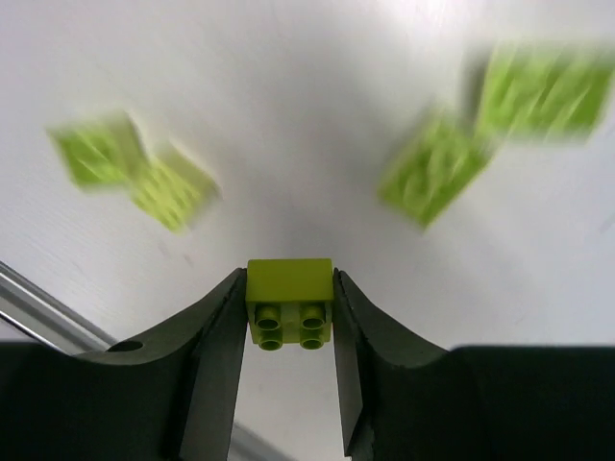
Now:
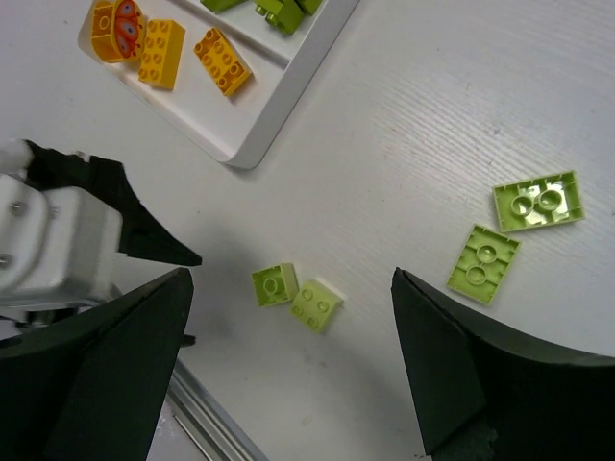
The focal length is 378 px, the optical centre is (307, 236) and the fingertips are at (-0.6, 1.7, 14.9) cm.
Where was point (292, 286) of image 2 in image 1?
[131, 156]
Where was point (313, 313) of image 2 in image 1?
[173, 207]
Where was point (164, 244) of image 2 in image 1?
out of view
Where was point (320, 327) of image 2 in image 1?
[183, 227]
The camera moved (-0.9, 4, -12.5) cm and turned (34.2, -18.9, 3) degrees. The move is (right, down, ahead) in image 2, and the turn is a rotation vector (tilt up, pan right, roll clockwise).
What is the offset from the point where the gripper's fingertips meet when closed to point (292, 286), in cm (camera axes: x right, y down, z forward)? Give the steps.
Match in image 1: (131, 156)
Lens distortion: small
With the camera's turn undone = (131, 156) rotated by (-34.2, 18.9, -3) degrees = (266, 396)
Disparity in y = 396 - 286 = 110 px
Pixels from centre = 396 - 236 = 160 px
Depth = (focal length * move down - pixels from centre * move ahead) / disparity = (378 * 4 - 160 * (-12.5)) / 110 = (1512 - (-2000)) / 110 = 3512 / 110 = 31.9 cm
Right of the camera = (x - centre x) * depth / focal length = (292 - 307) * 31.9 / 378 = -1.3 cm
Down from the camera = (y - centre y) * depth / focal length = (286 - 236) * 31.9 / 378 = 4.2 cm
Offset = (right, down, depth) - fingertips = (-1.3, 4.2, 31.9) - (-0.6, 1.7, 14.9) = (-0.7, 2.5, 17.0) cm
Between the fingers? no
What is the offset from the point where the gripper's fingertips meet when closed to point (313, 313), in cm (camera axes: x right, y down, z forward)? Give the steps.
Match in image 1: (173, 207)
Lens distortion: small
With the camera's turn undone = (173, 207) rotated by (-34.2, 18.9, -3) degrees = (302, 453)
Disparity in y = 453 - 313 = 140 px
Pixels from centre = 453 - 236 = 217 px
Depth = (focal length * move down - pixels from centre * move ahead) / disparity = (378 * 4 - 217 * (-12.5)) / 140 = (1512 - (-2712.5)) / 140 = 4224.5 / 140 = 30.2 cm
Right of the camera = (x - centre x) * depth / focal length = (313 - 307) * 30.2 / 378 = 0.5 cm
Down from the camera = (y - centre y) * depth / focal length = (313 - 236) * 30.2 / 378 = 6.2 cm
Offset = (right, down, depth) - fingertips = (0.5, 6.2, 30.2) - (-0.6, 1.7, 14.9) = (1.1, 4.5, 15.3) cm
Between the fingers? no
